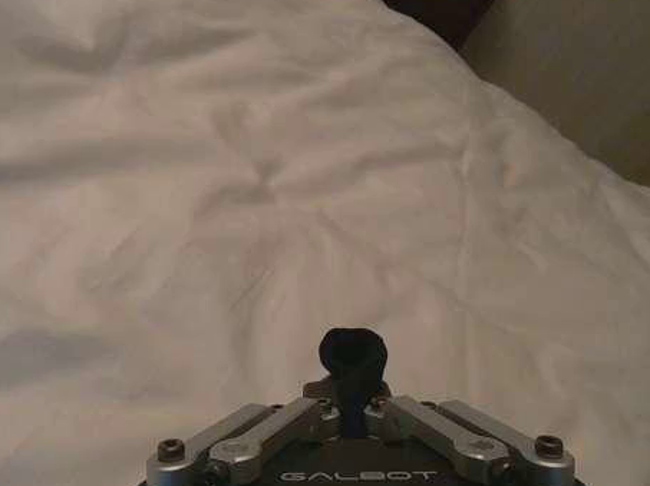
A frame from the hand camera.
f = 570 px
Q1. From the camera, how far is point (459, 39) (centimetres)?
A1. Around 277.1 cm.

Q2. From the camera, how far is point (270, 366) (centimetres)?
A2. Around 27.9 cm.

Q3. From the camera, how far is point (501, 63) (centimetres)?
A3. Around 322.0 cm.

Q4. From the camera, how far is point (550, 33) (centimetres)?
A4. Around 311.7 cm.

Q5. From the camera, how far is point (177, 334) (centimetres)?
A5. Around 26.1 cm.

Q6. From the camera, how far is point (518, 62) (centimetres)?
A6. Around 320.2 cm.

